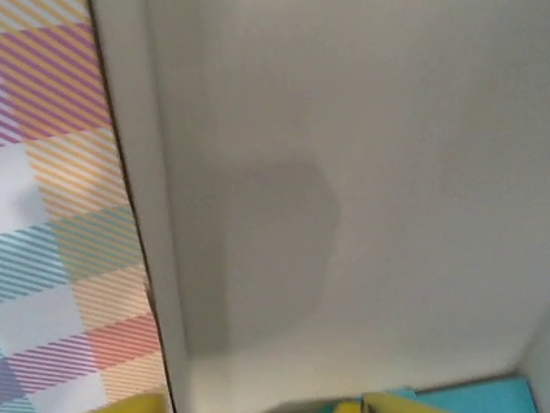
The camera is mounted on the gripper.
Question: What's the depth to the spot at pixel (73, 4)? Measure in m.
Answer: 0.353

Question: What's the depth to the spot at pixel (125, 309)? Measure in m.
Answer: 0.581

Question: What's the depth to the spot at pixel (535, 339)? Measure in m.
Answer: 0.193

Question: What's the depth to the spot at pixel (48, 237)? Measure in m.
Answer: 0.468

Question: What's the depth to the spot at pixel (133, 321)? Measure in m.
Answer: 0.599

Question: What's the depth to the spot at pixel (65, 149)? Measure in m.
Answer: 0.419

